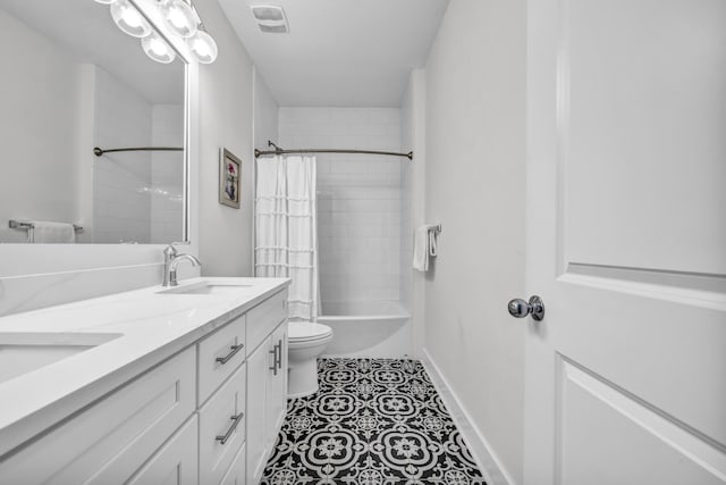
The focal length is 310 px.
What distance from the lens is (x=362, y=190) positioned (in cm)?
329

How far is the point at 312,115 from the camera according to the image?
327 centimetres

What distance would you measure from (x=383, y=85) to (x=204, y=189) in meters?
1.90

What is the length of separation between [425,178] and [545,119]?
1877 mm

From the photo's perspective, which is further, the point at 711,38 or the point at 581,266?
the point at 581,266

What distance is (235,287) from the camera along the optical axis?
4.85 ft

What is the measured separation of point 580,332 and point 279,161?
7.60 ft

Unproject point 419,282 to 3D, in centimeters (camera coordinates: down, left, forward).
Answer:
(33, -47, 256)

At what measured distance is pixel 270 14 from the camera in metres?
1.93

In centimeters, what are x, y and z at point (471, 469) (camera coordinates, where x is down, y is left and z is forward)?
(99, -47, 134)

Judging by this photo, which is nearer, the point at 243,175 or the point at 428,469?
the point at 428,469

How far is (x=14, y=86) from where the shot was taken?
0.80 meters

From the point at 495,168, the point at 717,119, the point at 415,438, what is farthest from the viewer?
the point at 415,438

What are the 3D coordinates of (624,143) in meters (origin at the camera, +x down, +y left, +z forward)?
(-0.15, -0.39, 0.47)

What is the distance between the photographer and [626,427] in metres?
0.46

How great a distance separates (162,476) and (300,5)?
7.46ft

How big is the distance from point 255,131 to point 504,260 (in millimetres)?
2189

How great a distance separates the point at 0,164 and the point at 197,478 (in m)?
0.90

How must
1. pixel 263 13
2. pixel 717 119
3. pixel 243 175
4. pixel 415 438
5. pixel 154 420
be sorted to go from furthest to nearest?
pixel 243 175 > pixel 263 13 > pixel 415 438 > pixel 154 420 > pixel 717 119

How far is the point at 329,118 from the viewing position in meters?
3.27

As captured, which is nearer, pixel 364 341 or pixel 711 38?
pixel 711 38

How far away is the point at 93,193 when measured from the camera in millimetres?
1034

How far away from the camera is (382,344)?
263cm
